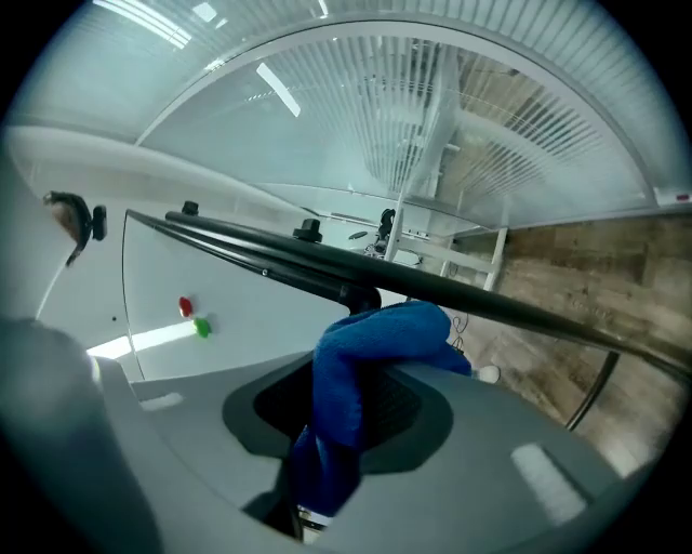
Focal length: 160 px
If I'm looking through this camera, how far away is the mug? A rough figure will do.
Can't see any mug.

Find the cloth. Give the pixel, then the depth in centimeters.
<368, 356>, 8cm

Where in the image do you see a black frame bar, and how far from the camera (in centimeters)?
<324, 271>, 12cm

